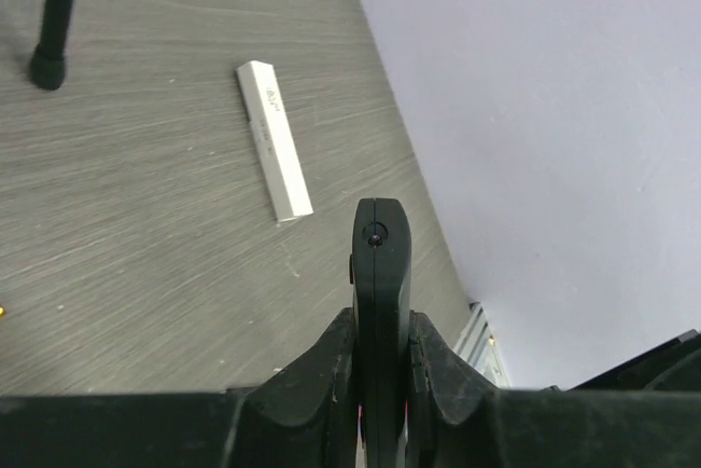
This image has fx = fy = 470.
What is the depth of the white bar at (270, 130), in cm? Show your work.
Real size ≈ 15.1 cm
Opposite edges: (252, 62), (295, 218)
Apparent size = √((295 − 252)² + (218 − 62)²) = 162 px
Depth = focal length × real size / apparent size = 470 × 15.1 / 162 = 43.8 cm
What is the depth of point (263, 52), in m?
0.490
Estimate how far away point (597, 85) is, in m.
0.659
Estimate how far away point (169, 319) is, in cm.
33.6
